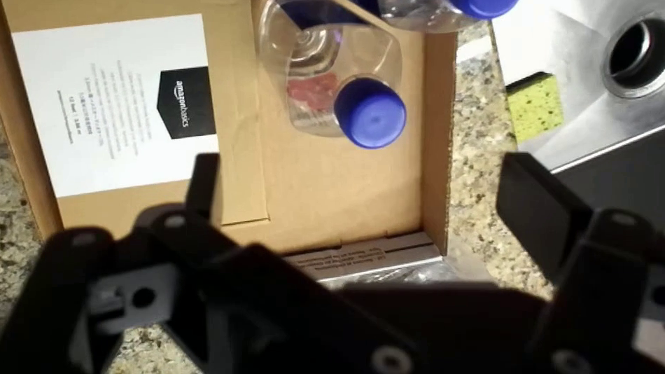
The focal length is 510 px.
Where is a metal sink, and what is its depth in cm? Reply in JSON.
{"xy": [587, 9], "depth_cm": 60.2}
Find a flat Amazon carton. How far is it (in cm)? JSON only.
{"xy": [236, 45], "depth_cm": 36.8}
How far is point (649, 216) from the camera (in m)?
0.748
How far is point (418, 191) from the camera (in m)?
0.471
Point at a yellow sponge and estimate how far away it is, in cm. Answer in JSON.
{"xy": [533, 108], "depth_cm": 61.7}
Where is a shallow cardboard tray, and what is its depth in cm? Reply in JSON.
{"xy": [436, 149], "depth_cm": 43.2}
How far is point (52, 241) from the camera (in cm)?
10.7
